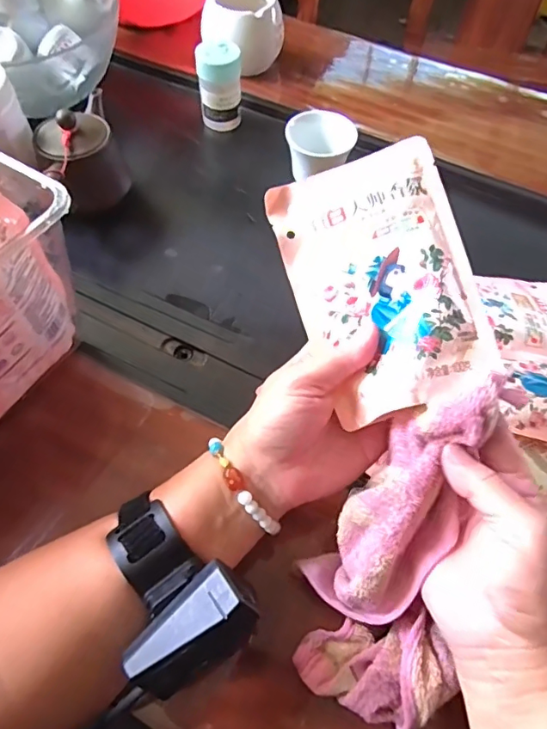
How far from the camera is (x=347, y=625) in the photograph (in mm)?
298

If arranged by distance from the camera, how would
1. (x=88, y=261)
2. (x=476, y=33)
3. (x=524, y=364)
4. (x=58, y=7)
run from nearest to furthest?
1. (x=524, y=364)
2. (x=88, y=261)
3. (x=58, y=7)
4. (x=476, y=33)

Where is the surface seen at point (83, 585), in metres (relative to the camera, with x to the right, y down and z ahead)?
(-0.101, 0.118, 0.266)

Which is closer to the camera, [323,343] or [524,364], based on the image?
[323,343]

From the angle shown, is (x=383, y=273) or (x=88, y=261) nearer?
(x=383, y=273)

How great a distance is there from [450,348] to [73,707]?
0.925ft

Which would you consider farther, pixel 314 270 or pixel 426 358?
pixel 314 270

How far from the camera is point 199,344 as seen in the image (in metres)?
0.453

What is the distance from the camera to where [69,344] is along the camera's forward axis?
40.5 cm

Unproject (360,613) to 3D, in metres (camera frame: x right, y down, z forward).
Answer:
(0.052, 0.147, 0.295)

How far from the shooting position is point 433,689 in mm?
273

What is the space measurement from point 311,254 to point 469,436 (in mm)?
146

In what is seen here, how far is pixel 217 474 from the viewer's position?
0.294 meters

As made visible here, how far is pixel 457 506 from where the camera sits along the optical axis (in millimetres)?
285

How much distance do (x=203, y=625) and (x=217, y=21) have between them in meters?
0.642

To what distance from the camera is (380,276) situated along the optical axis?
300 millimetres

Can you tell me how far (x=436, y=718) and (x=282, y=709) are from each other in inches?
3.63

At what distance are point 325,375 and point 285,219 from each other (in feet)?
0.369

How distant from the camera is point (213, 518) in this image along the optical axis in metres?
0.286

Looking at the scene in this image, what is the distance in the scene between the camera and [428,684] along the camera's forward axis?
27.3cm

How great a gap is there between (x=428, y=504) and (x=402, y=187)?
189 mm

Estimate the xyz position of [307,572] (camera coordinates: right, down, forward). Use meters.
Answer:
(0.021, 0.130, 0.312)

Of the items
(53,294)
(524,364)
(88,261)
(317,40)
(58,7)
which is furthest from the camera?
(317,40)
